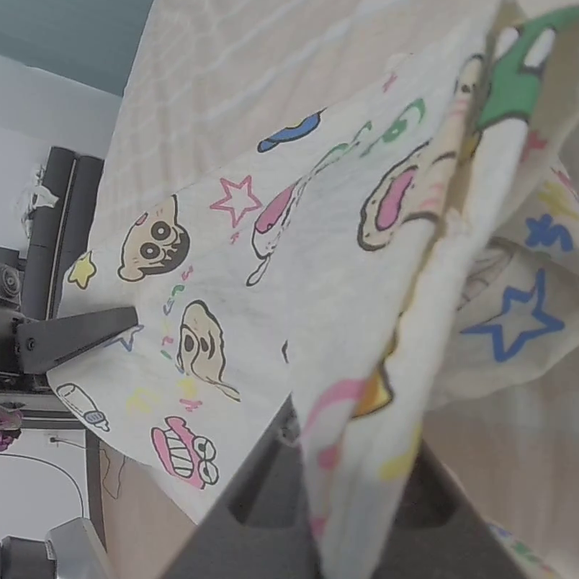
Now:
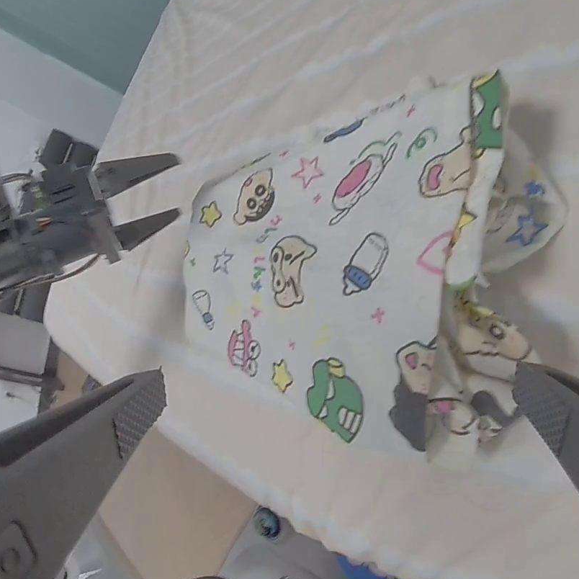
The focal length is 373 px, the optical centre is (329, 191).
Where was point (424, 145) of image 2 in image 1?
moved
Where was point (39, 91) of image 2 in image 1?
[30, 107]
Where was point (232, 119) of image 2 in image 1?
[370, 31]
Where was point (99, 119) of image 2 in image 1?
[101, 127]
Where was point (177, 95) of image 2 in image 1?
[211, 48]
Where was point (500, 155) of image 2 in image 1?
moved
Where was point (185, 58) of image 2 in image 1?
[210, 3]
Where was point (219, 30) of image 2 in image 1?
out of view
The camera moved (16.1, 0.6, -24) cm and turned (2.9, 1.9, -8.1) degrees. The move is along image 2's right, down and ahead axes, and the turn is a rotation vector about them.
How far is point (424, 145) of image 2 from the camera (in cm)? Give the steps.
Match in image 1: it moved, so can't triangulate
Depth by eye ≈ 19.6 cm
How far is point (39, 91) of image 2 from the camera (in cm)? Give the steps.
Match in image 1: (30, 107)
Lens distortion: too large to triangulate
Depth by eye ≈ 201.6 cm
